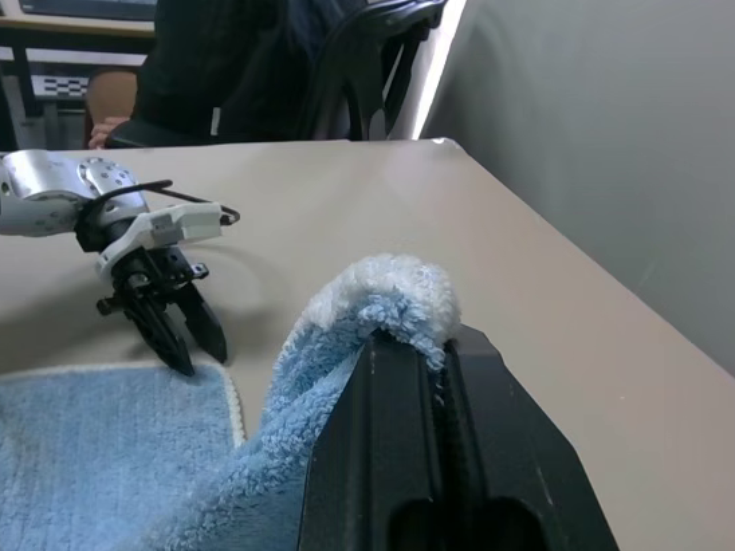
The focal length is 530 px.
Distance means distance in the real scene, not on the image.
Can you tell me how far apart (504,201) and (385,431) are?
778 mm

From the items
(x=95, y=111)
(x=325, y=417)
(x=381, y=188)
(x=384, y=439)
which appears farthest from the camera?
(x=95, y=111)

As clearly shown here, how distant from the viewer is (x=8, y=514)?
30.0 cm

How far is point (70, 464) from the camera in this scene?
0.332 m

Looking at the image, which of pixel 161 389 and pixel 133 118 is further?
pixel 133 118

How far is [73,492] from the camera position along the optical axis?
1.047 feet

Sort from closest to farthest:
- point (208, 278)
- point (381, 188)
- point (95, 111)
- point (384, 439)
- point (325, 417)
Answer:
1. point (384, 439)
2. point (325, 417)
3. point (208, 278)
4. point (381, 188)
5. point (95, 111)

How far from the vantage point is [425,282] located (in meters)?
0.085

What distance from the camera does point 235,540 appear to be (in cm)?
9.6

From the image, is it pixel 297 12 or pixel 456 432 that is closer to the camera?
pixel 456 432

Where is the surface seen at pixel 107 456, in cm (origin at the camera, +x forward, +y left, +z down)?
(34.2, 16.9, 11.8)

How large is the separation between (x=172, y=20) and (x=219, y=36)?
0.092 metres

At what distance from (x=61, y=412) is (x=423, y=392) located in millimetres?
369

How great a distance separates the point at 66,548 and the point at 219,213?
0.819 ft

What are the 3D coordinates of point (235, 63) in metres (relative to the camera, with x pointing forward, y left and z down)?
(0.889, 0.221, -0.355)

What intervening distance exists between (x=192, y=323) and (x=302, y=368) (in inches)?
13.81

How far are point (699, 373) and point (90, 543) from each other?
0.578m

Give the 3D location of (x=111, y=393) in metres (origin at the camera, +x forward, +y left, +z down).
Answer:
(0.378, 0.183, 0.085)

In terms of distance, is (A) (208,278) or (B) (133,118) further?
(B) (133,118)

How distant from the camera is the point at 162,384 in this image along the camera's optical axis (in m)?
0.392

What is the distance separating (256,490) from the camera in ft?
0.297

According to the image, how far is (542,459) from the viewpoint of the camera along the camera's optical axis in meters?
0.064

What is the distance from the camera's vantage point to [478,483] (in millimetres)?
61
